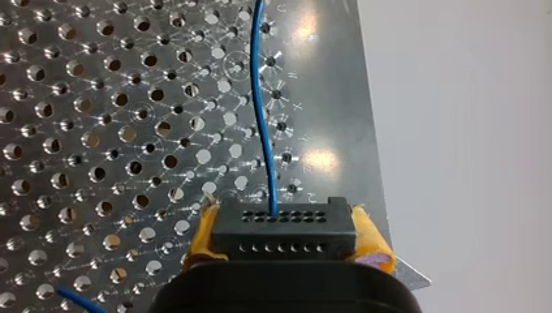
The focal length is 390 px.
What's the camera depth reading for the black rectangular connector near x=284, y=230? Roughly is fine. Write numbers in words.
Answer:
Four inches
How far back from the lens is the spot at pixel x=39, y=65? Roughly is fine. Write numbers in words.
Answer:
Eight inches
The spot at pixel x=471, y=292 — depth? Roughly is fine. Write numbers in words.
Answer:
Twelve inches
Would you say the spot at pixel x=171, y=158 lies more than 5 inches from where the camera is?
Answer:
Yes
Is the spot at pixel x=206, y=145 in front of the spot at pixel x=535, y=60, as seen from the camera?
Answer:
Yes
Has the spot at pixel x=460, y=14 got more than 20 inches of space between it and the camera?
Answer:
No
